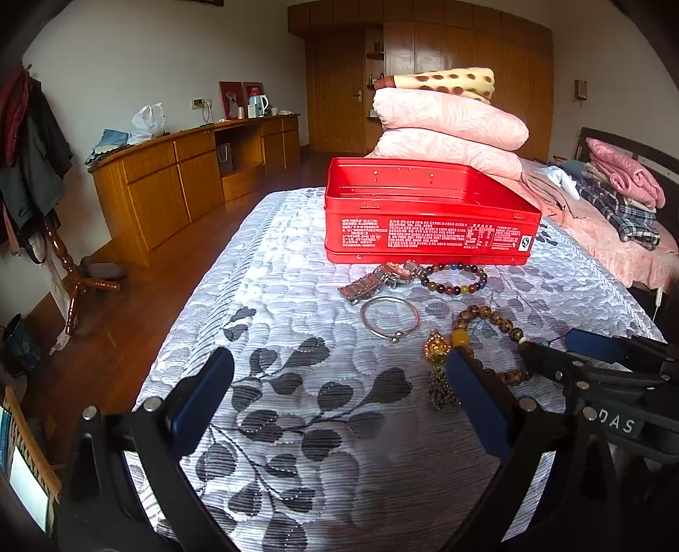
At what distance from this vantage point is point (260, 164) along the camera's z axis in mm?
2067

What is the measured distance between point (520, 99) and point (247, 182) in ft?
11.262

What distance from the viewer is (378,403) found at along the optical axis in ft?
0.459

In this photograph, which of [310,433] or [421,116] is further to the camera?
[421,116]

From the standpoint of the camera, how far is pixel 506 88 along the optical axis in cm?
214.3

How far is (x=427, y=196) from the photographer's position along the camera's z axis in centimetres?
43.7

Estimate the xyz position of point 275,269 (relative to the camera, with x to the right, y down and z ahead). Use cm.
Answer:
(-6.6, -0.9, 25.7)

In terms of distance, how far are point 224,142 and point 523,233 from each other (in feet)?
7.656

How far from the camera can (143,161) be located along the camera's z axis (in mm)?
1001

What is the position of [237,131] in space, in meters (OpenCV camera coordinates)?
(-0.928, -1.326, 1.951)

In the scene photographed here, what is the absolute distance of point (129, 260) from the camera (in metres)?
1.283

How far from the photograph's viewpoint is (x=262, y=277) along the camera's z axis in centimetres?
24.6

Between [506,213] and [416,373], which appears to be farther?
[506,213]

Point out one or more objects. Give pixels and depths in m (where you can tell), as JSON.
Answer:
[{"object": "coat stand", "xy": [73, 274]}, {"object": "long wooden cabinet", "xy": [190, 179], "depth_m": 1.387}, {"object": "open red tin box", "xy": [429, 229], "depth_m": 0.238}, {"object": "multicoloured bead bracelet", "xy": [453, 277]}, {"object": "grey leaf-patterned bedspread", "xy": [318, 424], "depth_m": 0.129}, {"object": "silver bangle", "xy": [390, 318]}]

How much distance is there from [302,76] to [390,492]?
4518 mm

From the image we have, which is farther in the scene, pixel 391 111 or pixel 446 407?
pixel 391 111

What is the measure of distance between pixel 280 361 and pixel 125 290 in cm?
143.1

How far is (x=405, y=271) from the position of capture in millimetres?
231
